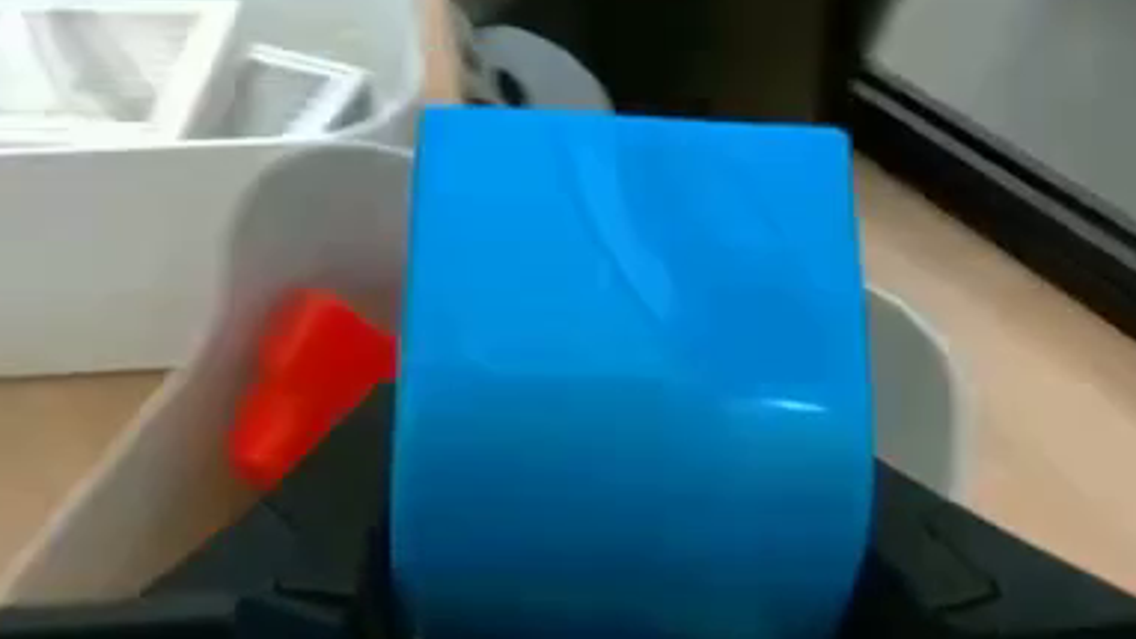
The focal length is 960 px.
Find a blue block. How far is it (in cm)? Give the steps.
Pixel: (628, 372)
Edges: (400, 374), (872, 406)
Size in the image = √((872 - 400)² + (406 - 374)²) = 473 px
Actual size ≈ 3.3 cm
Depth = focal length × actual size / size in the image = 960 × 3.3 / 473 = 6.7 cm
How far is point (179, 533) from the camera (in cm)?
19.5
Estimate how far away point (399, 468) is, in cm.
6.9
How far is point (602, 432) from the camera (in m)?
0.066
